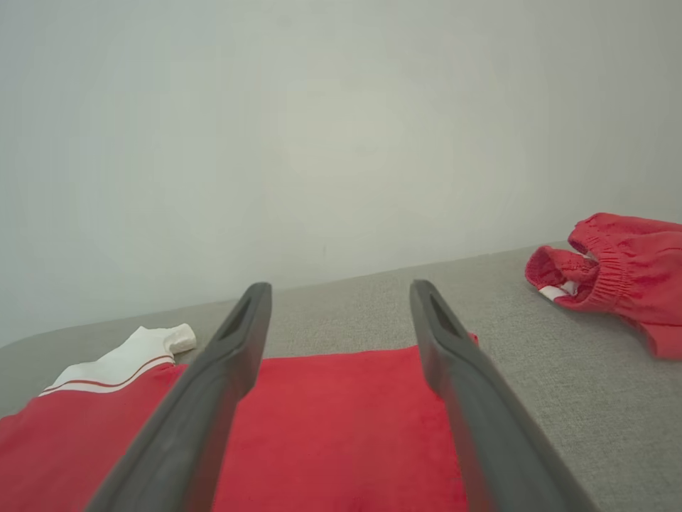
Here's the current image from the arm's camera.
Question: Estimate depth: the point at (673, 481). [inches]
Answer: around 6.0 inches

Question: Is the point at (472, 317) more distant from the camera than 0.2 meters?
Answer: yes

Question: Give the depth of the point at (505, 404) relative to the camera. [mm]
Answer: around 64 millimeters

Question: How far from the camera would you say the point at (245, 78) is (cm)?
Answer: around 54.9 centimeters

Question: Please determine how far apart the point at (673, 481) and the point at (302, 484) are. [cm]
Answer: around 19.3 centimeters

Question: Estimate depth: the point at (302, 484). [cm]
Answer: around 19.3 centimeters

